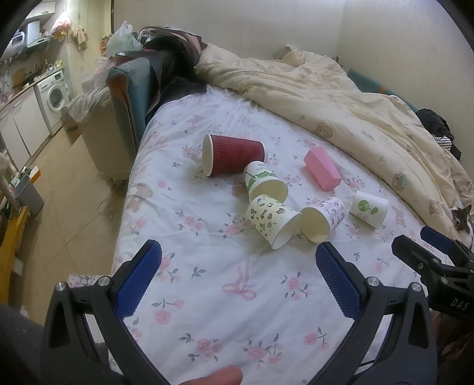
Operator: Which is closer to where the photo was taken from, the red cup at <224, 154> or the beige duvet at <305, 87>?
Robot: The red cup
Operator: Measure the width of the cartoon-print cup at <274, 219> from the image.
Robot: 2.2 in
